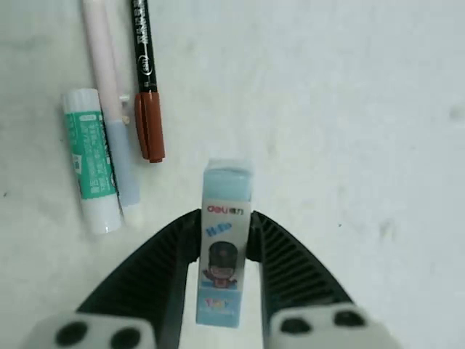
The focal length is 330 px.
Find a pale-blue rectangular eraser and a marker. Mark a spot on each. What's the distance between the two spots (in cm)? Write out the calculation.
Pale-blue rectangular eraser: at (227, 196), depth ≈ 12.3 cm
Marker: at (115, 120), depth ≈ 20.6 cm
Offset in the image plane ≈ 8.4 cm
Depth offset = 20.6 - 12.3 = 8.3 cm
Total distance = √(offset in the image plane² + depth offset²) = √(8.4² + 8.3²) = 11.8 cm
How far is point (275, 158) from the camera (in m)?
0.248
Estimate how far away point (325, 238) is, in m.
0.263
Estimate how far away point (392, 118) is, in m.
0.261
